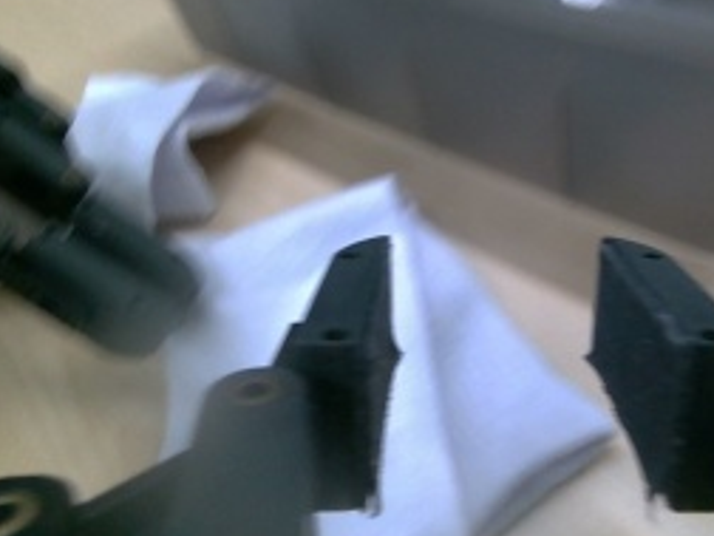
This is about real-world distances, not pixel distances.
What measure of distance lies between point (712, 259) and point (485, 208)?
73 mm

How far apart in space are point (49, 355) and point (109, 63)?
200 millimetres

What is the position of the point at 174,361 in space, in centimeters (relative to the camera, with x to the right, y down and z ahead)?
(-5.1, 2.6, 18.3)

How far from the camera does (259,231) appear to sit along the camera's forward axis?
0.19 metres

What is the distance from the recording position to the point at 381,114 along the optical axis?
0.787 feet

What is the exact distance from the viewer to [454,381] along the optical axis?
162mm

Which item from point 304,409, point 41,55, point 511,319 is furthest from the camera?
point 41,55

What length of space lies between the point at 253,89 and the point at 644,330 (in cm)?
23.6

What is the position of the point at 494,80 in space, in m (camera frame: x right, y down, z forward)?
(0.041, -0.056, 0.179)

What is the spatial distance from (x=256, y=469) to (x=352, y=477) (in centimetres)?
2.1

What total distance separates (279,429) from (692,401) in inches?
1.84

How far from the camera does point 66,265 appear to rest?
16.3cm

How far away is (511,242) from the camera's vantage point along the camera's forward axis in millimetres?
193

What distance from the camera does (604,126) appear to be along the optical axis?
0.526 feet

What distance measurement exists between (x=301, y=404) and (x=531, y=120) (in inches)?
5.49

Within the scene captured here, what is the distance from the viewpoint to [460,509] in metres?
0.12

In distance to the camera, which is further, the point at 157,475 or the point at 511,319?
the point at 511,319

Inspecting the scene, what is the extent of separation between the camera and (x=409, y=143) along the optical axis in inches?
9.40

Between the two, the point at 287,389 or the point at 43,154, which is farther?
the point at 43,154

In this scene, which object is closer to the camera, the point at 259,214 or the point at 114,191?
the point at 114,191

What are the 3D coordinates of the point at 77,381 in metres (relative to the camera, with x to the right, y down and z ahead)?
(-0.085, 0.035, 0.204)

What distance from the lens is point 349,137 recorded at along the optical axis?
0.827ft

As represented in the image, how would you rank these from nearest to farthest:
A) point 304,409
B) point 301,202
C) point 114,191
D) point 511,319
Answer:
point 304,409 → point 511,319 → point 114,191 → point 301,202
